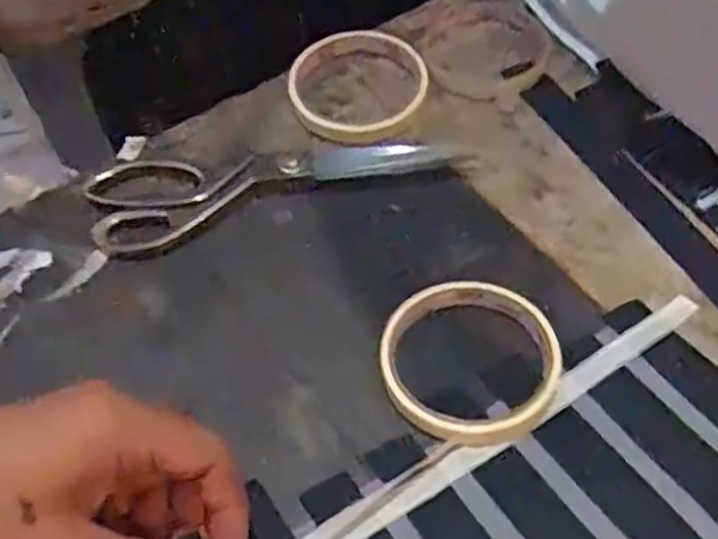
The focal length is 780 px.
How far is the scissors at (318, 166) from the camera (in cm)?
46.9
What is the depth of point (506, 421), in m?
0.383
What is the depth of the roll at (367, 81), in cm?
50.6
